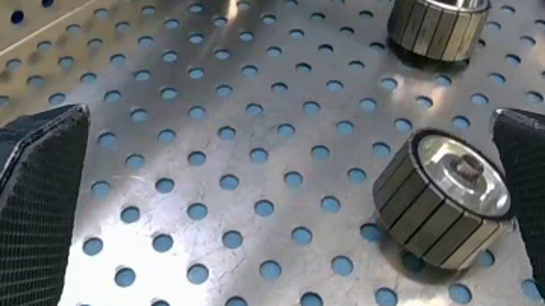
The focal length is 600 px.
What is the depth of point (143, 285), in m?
0.168
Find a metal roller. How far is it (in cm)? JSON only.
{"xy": [441, 193], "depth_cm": 15.4}
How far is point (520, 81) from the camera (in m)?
0.226
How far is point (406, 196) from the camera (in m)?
0.163
